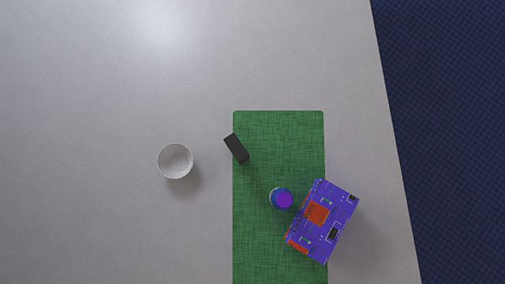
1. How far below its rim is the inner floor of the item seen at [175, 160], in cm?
Roughly 4 cm
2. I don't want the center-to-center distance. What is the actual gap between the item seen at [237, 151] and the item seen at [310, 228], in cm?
Roughly 16 cm
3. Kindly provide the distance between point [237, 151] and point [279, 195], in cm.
Roughly 12 cm
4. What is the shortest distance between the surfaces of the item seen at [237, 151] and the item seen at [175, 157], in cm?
Roughly 8 cm
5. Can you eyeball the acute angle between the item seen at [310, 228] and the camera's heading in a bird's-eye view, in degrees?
Roughly 27°
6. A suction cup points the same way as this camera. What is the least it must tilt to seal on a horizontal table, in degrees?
Roughly 7°
